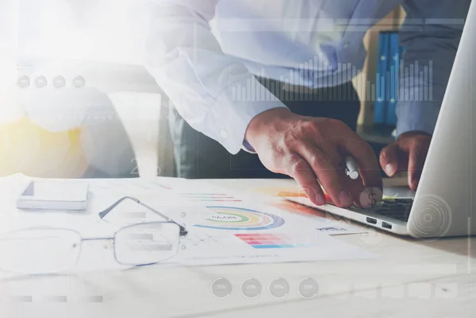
Question: How far from the camera would you say the white smartphone is, in cm? Digits only.
Answer: 99.8

